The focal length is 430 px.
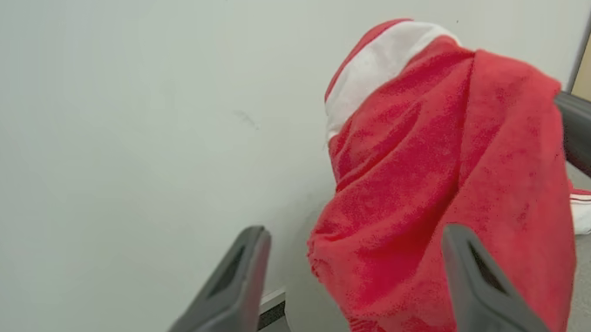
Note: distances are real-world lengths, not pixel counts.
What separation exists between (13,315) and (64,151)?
0.697 ft

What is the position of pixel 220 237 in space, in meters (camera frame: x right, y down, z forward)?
(-0.118, 0.116, 0.697)

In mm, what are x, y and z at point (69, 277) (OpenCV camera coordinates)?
(-285, 142, 557)

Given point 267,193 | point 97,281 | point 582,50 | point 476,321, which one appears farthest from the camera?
point 582,50

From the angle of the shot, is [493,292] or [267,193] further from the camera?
[267,193]

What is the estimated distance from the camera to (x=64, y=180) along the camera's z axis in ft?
1.700

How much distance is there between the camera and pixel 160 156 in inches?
23.05

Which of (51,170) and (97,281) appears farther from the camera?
(97,281)

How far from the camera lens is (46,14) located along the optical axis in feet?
1.506

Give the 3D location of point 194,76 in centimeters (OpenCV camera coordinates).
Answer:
(-12.8, -11.5, 58.0)

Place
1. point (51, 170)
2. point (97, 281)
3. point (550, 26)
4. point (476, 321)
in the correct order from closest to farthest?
1. point (476, 321)
2. point (51, 170)
3. point (97, 281)
4. point (550, 26)

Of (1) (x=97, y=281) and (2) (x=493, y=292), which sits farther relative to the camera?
(1) (x=97, y=281)

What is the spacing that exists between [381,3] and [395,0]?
3.8 cm

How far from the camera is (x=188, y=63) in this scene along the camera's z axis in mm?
570

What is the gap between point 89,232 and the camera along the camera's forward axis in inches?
21.92

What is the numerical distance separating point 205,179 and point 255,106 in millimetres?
132

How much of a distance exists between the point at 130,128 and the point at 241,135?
162 millimetres

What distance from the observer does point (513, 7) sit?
3.436 ft

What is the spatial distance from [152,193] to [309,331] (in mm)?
306

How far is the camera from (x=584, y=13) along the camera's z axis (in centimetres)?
139.4

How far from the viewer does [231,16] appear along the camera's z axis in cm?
58.6

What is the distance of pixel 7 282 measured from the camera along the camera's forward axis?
20.14 inches

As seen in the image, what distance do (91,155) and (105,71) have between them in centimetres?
10.0
